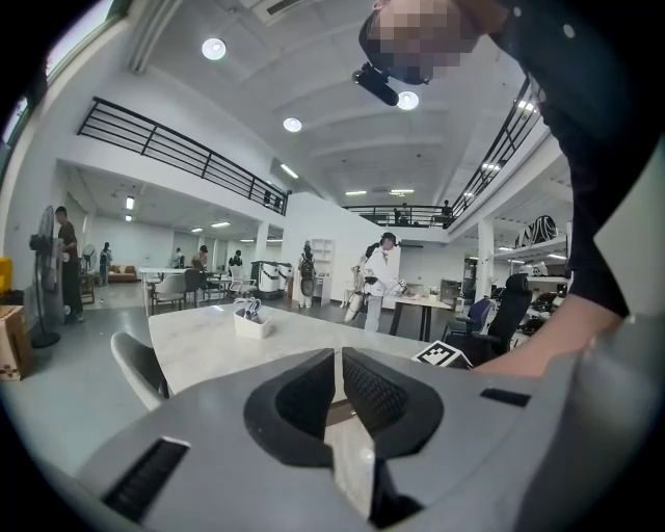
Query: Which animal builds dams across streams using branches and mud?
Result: The beaver
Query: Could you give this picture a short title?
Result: Gripper's view of a busy workshop
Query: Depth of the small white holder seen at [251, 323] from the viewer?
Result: It's about 53 cm away.
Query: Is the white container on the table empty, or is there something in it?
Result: It has something in it, with looped handles sticking out of the top.
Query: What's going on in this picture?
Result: A fisheye view over a gripper's black jaws shows someone leaning in close beside a pale table, with other people spread around a large white room with railed upper balconies.
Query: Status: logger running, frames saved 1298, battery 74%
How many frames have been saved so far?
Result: 1298 frames
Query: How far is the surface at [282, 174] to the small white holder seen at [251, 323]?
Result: 779 cm or so.
